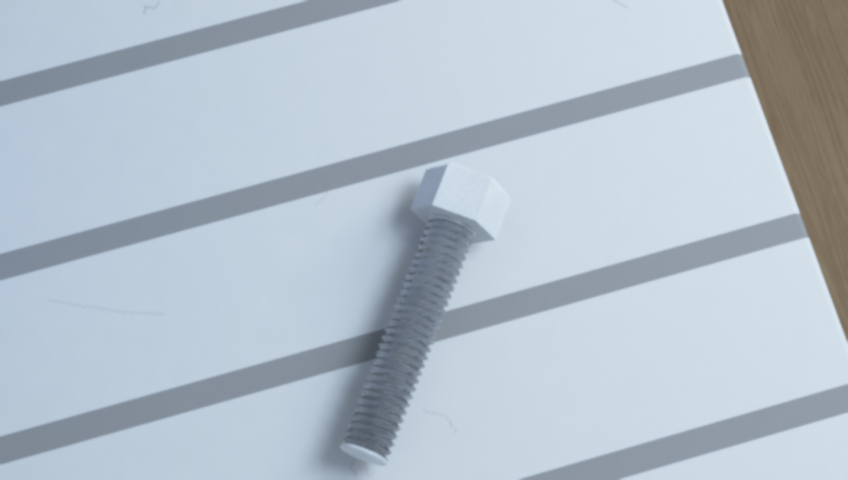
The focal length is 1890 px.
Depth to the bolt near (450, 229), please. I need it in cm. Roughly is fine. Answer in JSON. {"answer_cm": 59}
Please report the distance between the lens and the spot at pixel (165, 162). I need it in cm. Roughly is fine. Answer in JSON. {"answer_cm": 62}
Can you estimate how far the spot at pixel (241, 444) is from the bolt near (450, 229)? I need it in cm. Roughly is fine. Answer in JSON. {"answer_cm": 9}
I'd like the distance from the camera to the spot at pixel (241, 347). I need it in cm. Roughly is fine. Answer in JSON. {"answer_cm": 60}
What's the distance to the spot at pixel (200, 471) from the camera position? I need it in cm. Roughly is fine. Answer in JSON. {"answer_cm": 59}
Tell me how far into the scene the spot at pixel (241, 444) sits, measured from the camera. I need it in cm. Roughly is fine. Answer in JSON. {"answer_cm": 59}
